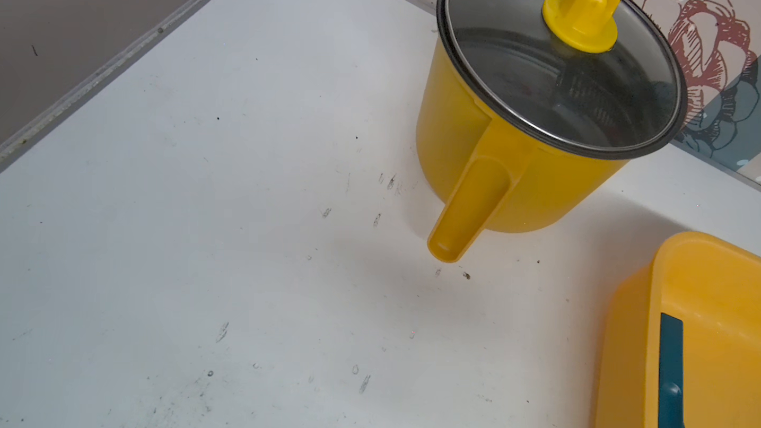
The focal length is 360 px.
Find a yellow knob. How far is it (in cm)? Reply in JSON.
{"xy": [581, 11], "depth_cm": 20.3}
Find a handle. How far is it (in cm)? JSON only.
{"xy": [466, 212], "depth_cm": 22.0}
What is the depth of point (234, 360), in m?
0.229
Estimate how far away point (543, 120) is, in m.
0.195
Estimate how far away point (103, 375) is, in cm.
21.1
